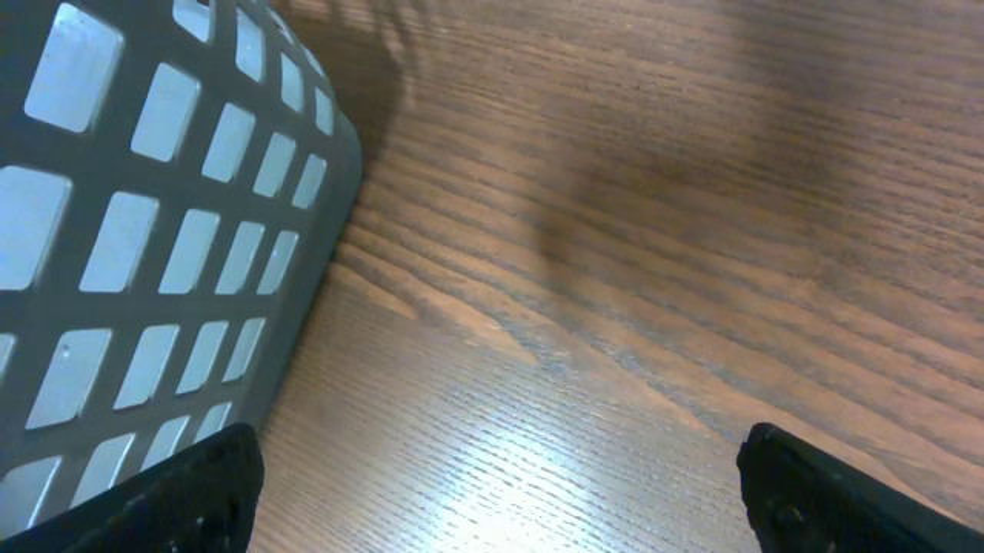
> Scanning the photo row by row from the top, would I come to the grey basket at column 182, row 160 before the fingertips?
Yes.
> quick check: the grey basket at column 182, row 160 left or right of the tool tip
Left.
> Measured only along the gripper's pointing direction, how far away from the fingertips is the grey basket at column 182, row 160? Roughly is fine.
2 in.
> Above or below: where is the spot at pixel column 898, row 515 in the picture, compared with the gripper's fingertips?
Below.
